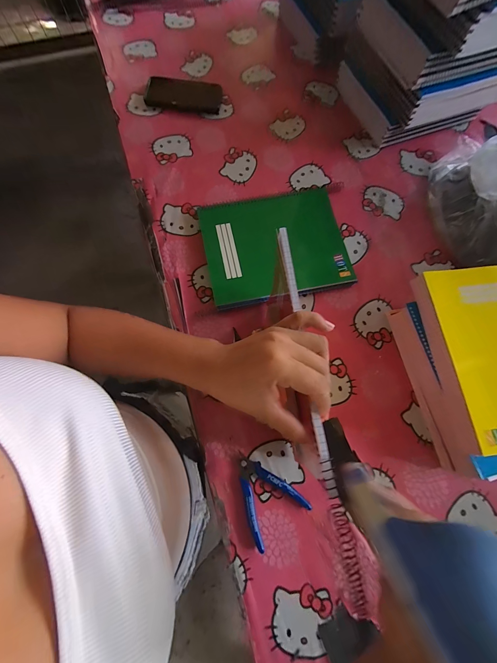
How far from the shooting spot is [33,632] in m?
0.128

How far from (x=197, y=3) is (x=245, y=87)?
13.79 inches

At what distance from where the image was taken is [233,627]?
1.042 m

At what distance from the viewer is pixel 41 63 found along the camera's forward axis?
1.234m

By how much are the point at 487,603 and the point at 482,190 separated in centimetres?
55.9

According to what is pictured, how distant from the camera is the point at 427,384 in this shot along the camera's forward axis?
1.462 ft

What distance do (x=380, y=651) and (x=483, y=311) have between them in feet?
1.329

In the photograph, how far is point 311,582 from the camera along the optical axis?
37.2 cm

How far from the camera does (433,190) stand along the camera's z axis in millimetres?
554

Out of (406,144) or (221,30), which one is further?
(221,30)

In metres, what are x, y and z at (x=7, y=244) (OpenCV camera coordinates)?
(-1.431, -0.515, 1.668)

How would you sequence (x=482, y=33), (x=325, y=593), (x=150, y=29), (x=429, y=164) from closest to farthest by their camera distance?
(x=325, y=593) → (x=482, y=33) → (x=429, y=164) → (x=150, y=29)

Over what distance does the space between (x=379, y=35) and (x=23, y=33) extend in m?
1.473

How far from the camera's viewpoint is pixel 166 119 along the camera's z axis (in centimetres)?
61.3

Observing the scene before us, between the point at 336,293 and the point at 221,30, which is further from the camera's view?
the point at 221,30

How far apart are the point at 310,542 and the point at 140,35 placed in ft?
3.758

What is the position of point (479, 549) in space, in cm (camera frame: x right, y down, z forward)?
(11.6, 10.9, 14.1)

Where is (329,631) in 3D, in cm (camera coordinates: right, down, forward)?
(10.2, 37.9, 35.4)

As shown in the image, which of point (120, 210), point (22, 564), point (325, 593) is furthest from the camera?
point (120, 210)

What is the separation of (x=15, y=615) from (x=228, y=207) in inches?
21.36

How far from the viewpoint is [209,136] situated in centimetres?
60.4

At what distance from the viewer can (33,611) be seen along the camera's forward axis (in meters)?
0.132

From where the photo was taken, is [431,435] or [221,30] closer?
[431,435]
